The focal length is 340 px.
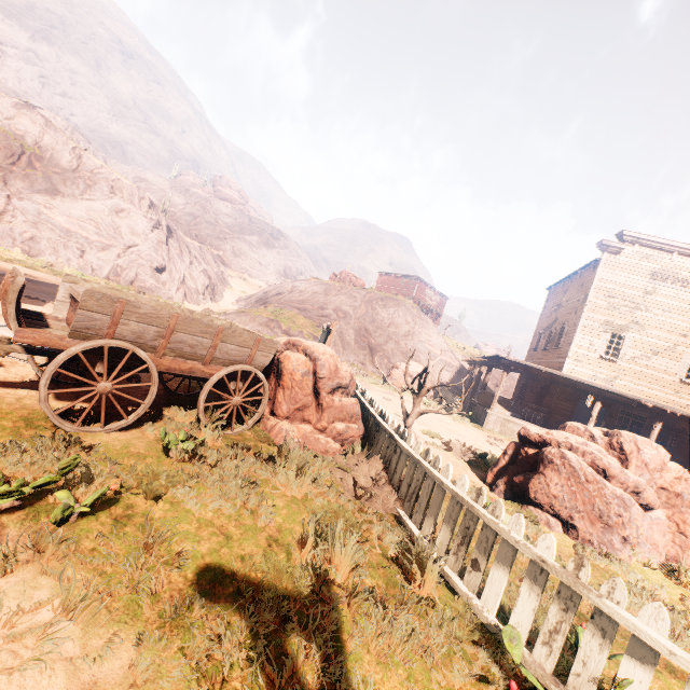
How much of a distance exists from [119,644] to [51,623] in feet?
1.21

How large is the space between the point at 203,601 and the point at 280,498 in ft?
5.72

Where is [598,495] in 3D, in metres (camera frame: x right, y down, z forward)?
(4.32, 2.56, 5.86)

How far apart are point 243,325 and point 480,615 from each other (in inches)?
1030

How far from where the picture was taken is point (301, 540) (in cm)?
327

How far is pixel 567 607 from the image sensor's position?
260 centimetres

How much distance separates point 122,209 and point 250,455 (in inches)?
1349

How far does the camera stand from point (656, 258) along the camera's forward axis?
19.2m

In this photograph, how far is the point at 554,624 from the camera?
263 cm

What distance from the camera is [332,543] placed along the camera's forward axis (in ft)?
10.1

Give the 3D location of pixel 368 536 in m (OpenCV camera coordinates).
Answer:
(0.26, 2.12, 3.83)

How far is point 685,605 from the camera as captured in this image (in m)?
4.74

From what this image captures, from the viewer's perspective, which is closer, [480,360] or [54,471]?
[54,471]

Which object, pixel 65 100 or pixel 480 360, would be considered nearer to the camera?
pixel 480 360

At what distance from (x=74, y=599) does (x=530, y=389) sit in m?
26.4

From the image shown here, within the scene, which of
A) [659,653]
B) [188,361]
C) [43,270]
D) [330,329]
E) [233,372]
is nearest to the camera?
[659,653]

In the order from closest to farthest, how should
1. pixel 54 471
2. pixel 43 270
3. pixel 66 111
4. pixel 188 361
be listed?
1. pixel 54 471
2. pixel 188 361
3. pixel 43 270
4. pixel 66 111

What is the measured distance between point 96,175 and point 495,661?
4070 cm

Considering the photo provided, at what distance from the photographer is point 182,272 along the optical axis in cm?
3444

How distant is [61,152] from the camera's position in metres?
30.9

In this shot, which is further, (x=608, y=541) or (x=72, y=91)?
(x=72, y=91)

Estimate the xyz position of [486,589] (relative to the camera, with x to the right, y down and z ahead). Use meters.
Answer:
(1.28, 2.21, 3.13)

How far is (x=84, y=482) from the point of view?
9.81 ft
